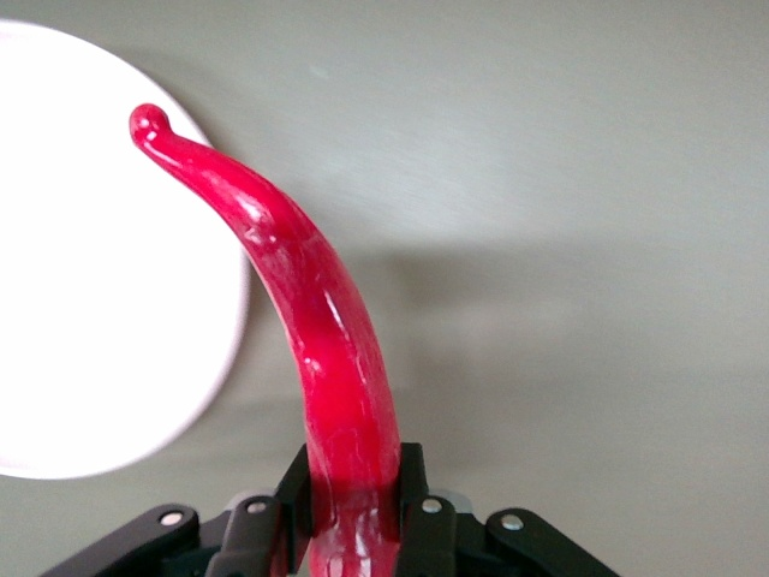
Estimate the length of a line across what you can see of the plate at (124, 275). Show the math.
Real span ≈ 18.8 cm
Edge pixels: (124, 63), (124, 464)
Span in the image = 464 - 63 = 401 px
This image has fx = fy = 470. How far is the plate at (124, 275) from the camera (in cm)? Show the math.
Distance = focal length × real span / span in the image = 470 × 18.8 / 401 = 22.0 cm
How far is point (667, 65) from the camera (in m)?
0.206
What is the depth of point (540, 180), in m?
0.214
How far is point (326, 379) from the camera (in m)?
0.122
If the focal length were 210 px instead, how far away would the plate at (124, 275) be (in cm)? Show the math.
Distance = focal length × real span / span in the image = 210 × 18.8 / 401 = 9.8 cm
